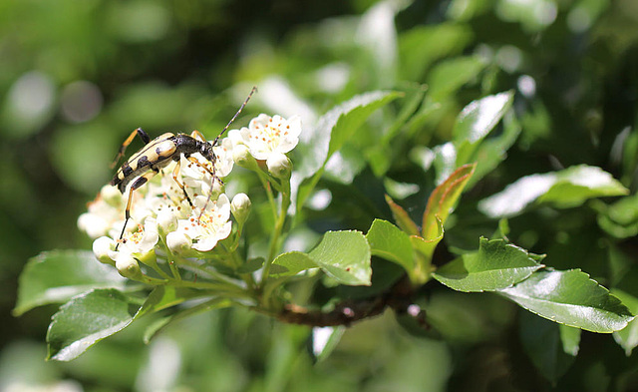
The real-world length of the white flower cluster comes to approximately 4.2 cm.
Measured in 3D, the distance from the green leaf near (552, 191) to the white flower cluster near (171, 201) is 7.0 cm.
